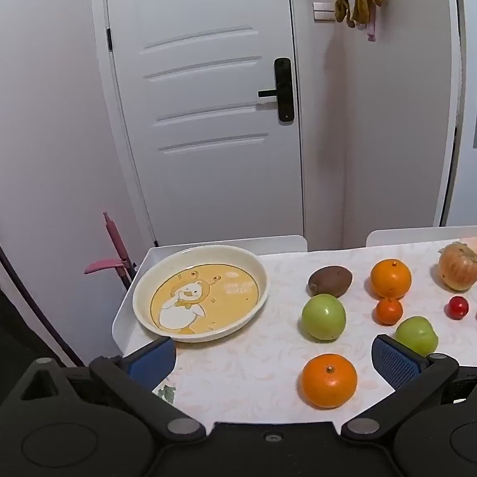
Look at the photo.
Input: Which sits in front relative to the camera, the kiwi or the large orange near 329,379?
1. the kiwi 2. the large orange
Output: 2. the large orange
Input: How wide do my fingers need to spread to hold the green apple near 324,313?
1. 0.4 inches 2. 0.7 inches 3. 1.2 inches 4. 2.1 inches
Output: 4. 2.1 inches
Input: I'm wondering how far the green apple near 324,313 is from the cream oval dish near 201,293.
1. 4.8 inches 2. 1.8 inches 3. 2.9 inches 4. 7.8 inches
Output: 4. 7.8 inches
